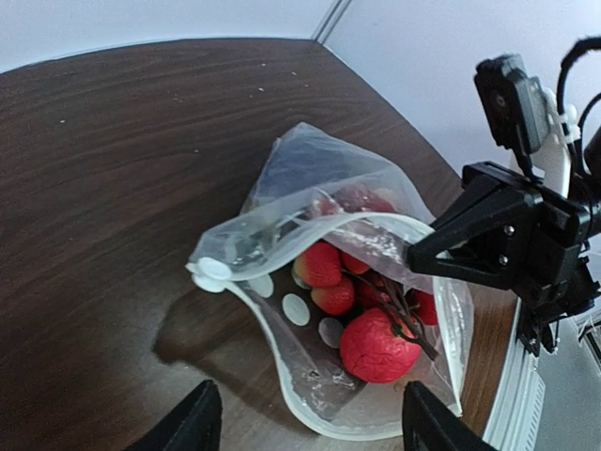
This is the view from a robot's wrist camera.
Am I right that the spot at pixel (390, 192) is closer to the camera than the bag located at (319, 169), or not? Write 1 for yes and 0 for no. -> 1
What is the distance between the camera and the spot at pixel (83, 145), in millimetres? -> It's 245 millimetres away.
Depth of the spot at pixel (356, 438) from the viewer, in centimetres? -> It's about 21.5 centimetres away.
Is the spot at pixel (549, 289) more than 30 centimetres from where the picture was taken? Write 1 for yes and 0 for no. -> 0
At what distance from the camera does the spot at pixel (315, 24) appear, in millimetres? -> 659 millimetres from the camera.
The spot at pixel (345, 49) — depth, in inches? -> That's 27.7 inches.
